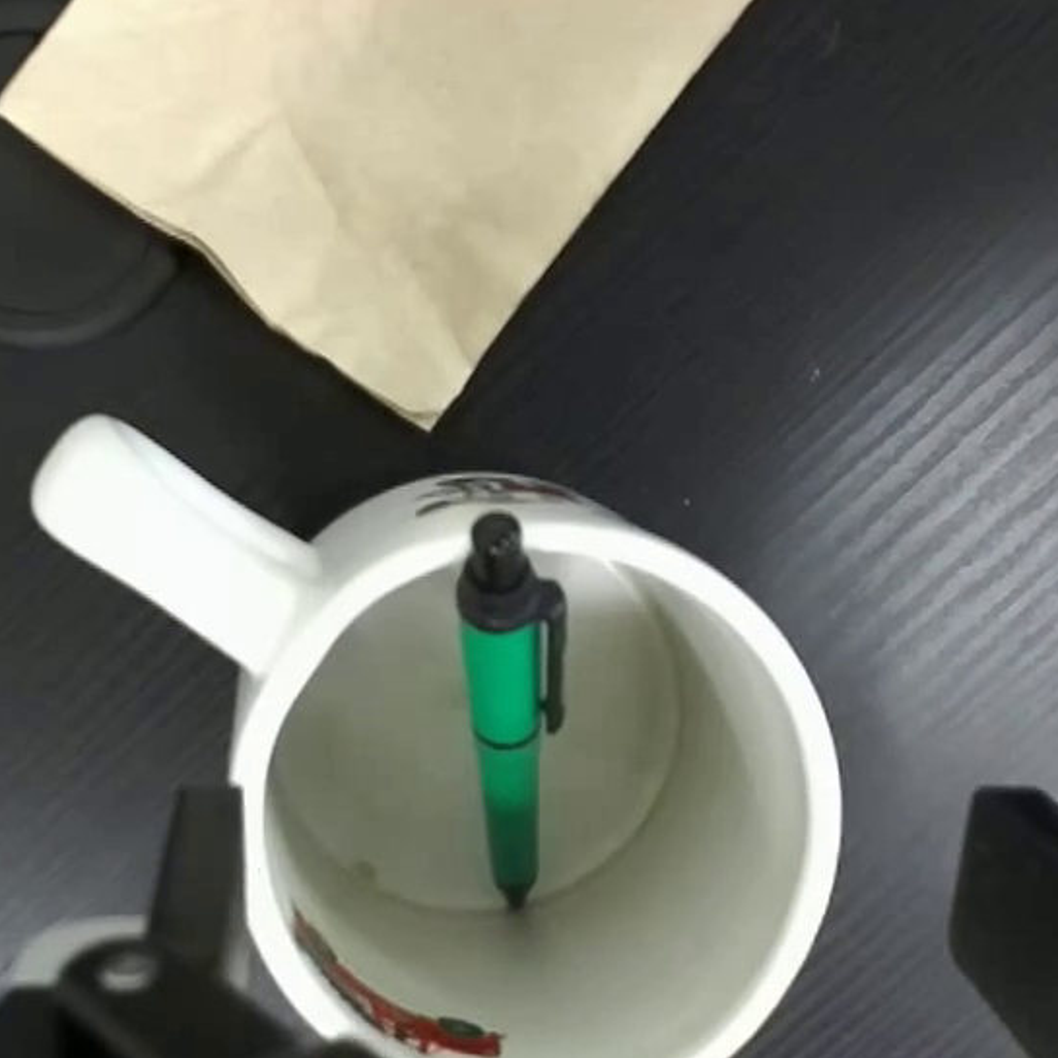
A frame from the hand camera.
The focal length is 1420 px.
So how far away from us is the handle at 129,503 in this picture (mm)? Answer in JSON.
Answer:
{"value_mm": 211}
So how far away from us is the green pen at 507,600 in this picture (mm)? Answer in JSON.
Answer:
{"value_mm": 192}
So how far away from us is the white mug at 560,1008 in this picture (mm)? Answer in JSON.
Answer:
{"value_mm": 244}
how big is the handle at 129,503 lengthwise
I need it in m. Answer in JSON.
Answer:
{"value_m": 0.046}
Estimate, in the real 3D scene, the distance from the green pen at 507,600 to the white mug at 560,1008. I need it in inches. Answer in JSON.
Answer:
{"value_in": 3.4}
